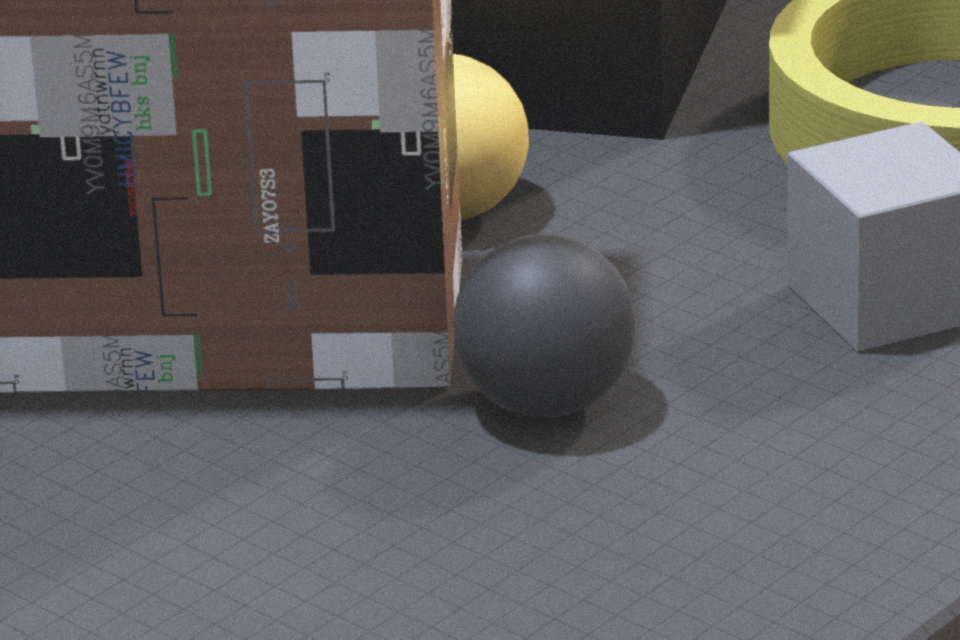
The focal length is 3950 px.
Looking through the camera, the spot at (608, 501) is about 83.2 centimeters away.
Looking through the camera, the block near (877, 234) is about 86.9 centimeters away.
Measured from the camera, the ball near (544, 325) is 83.8 centimeters away.
